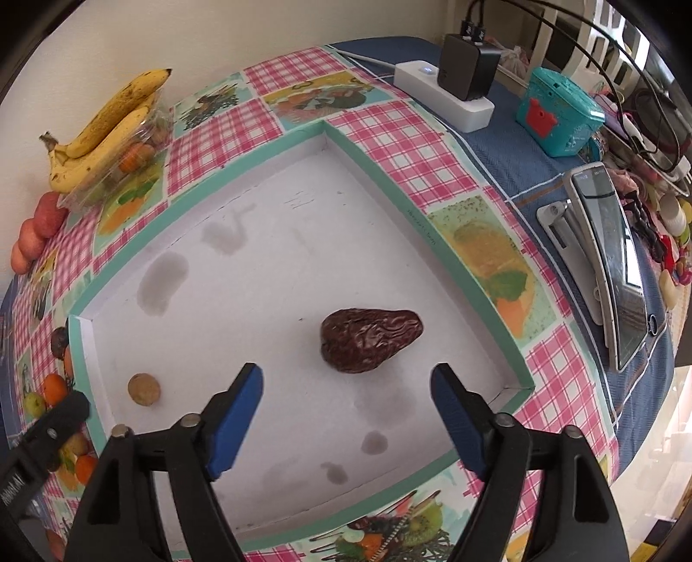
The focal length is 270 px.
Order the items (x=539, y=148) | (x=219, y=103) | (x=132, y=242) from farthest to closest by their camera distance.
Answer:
(x=219, y=103) > (x=539, y=148) > (x=132, y=242)

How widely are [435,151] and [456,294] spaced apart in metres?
0.128

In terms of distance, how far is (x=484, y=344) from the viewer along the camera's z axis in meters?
0.143

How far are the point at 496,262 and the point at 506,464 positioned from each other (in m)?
0.147

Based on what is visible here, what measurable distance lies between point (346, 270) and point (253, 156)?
0.361 ft

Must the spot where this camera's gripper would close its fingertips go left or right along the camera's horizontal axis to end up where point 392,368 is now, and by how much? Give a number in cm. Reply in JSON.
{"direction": "right", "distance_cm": 2.6}

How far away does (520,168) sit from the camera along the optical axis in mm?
184

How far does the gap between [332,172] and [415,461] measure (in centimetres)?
20.5

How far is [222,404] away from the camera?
77mm

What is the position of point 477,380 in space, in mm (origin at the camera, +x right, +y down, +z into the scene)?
(80, 50, 140)

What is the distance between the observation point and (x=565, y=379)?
0.133m

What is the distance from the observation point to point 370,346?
0.403 feet

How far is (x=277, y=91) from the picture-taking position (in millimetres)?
242

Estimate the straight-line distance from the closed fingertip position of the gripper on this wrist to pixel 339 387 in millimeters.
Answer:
22

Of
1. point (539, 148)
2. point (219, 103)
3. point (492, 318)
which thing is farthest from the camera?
point (219, 103)

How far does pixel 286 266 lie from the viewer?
167mm

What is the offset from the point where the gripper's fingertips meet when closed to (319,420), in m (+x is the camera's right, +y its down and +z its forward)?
(-0.015, 0.034, 0.011)

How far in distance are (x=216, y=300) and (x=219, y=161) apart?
0.133 metres

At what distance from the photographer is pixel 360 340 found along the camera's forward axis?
12.3 cm

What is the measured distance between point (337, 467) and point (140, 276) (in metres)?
0.211

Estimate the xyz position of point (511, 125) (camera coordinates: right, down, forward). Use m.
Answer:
(0.187, -0.192, 0.207)

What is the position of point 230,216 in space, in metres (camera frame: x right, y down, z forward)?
(-0.088, -0.062, 0.183)

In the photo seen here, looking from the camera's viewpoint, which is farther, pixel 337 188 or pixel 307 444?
pixel 337 188

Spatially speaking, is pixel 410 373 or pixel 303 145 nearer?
pixel 410 373

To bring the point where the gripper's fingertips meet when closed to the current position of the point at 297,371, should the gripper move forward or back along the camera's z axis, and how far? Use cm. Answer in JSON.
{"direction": "forward", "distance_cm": 1.9}

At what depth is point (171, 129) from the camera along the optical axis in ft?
0.799

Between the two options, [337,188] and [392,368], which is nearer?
[392,368]
